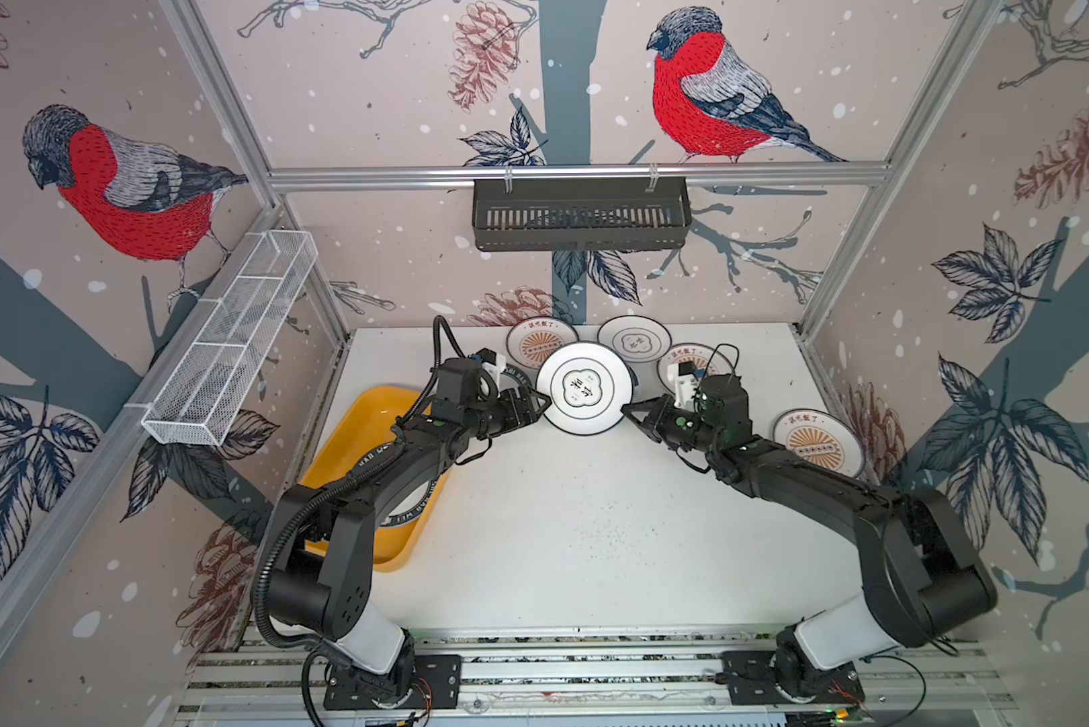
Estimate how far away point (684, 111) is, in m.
0.89
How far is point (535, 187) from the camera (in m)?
0.94
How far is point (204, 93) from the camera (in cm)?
80.2
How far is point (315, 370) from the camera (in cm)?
117.8
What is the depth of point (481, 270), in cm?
113.7
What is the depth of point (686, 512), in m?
0.92
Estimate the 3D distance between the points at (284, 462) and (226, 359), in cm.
34.7
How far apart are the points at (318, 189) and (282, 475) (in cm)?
59.0
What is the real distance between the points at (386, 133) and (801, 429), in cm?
101.3
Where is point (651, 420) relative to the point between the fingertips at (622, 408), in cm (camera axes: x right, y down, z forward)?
3.2, 1.2, -10.2
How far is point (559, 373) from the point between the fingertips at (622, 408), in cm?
13.3
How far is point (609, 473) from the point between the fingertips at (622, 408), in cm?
17.3
